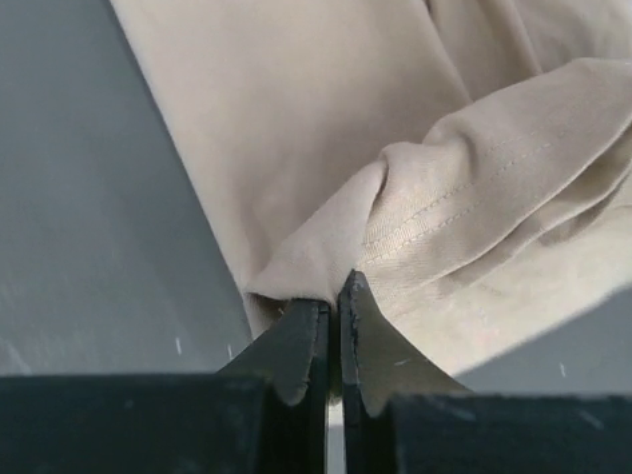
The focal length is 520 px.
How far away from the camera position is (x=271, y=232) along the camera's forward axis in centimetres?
20.7

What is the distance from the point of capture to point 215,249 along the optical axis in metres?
0.214

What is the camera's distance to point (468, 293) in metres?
0.179

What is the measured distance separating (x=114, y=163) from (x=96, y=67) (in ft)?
0.118

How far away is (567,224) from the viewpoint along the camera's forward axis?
162 millimetres

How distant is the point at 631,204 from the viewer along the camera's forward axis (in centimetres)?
16.0

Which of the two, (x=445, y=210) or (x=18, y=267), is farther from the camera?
(x=18, y=267)

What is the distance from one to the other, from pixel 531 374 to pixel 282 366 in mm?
211

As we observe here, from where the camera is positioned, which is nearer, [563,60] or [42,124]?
[42,124]

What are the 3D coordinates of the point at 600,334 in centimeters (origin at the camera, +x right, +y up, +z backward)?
(14.6, -5.0, -26.3)

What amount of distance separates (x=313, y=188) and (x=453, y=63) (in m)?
0.080

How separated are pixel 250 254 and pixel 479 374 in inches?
4.90

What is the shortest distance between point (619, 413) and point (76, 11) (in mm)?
212

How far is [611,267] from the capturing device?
18.1 cm

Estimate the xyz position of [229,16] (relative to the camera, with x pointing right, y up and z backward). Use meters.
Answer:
(-0.032, 0.082, -0.192)

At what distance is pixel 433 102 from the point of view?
0.213m

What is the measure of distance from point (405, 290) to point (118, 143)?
0.123 m

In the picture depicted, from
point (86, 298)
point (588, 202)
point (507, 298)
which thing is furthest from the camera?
point (86, 298)

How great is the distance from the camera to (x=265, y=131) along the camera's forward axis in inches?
7.91

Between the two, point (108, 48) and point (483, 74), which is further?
point (483, 74)

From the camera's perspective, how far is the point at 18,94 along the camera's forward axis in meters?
0.190

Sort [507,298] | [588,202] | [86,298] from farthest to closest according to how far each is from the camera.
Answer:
[86,298], [507,298], [588,202]

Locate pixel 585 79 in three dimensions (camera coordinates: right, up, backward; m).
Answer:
(0.076, 0.044, -0.142)
